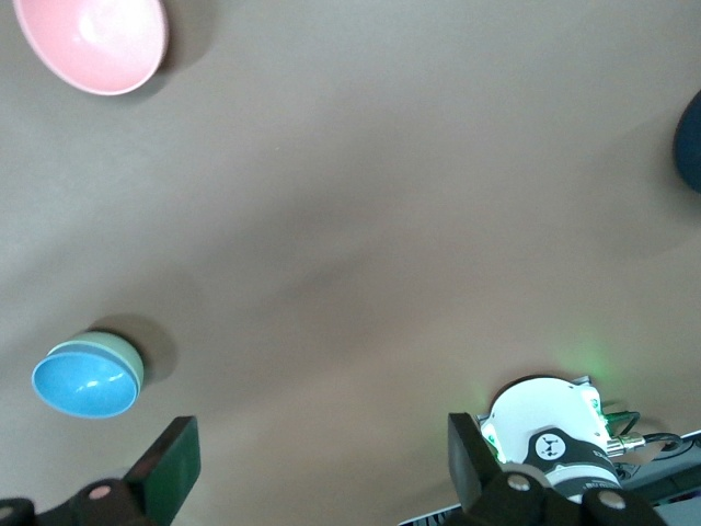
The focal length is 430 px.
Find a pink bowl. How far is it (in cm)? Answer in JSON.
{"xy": [93, 38], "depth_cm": 43.3}
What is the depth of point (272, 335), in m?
0.626
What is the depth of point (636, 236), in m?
0.530
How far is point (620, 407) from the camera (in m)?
0.669
